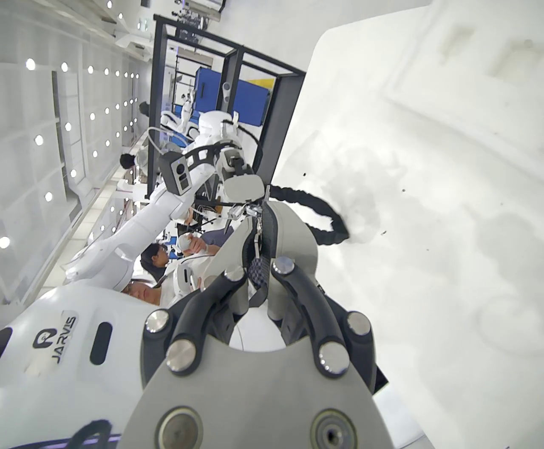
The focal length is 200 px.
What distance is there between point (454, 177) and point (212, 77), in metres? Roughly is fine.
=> 1.93
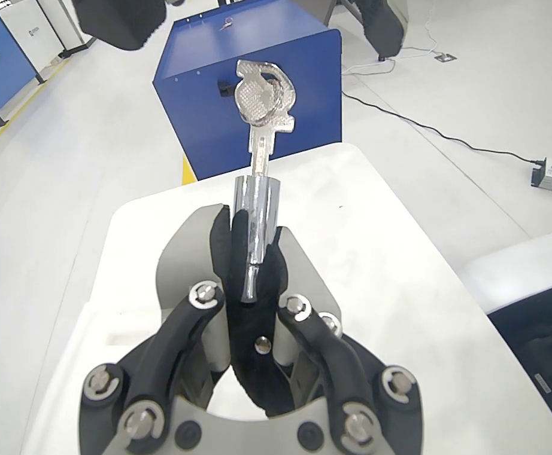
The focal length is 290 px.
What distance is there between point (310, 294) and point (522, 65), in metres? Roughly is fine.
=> 2.76
